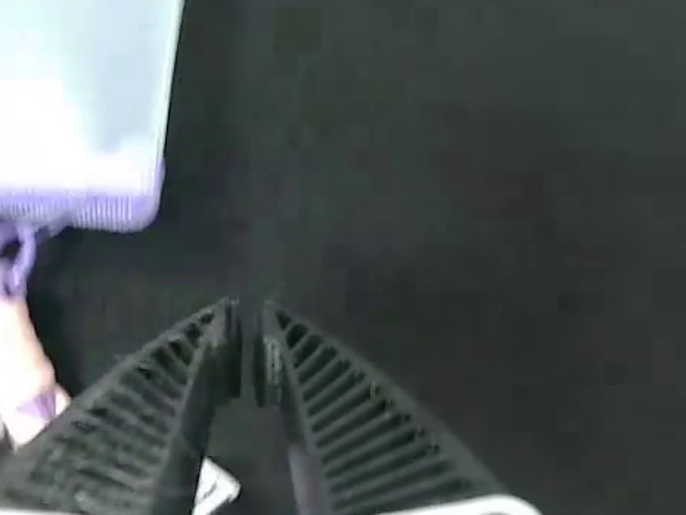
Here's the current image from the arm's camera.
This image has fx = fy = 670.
Operator: What's the depth of pixel (357, 148) in this frame in cm?
Robot: 21.3 cm
Operator: What distance is pixel (663, 87) from the camera at in cm?
Robot: 23.7 cm
Operator: Measure how far pixel (309, 245) and pixel (422, 452) are from each other. Use cm.
Robot: 11.6 cm
Operator: Tell me the distance between the camera and pixel (216, 198). Use cm.
Robot: 20.1 cm
Operator: How far away from the viewer does pixel (43, 378) sit in cm?
Robot: 17.8 cm
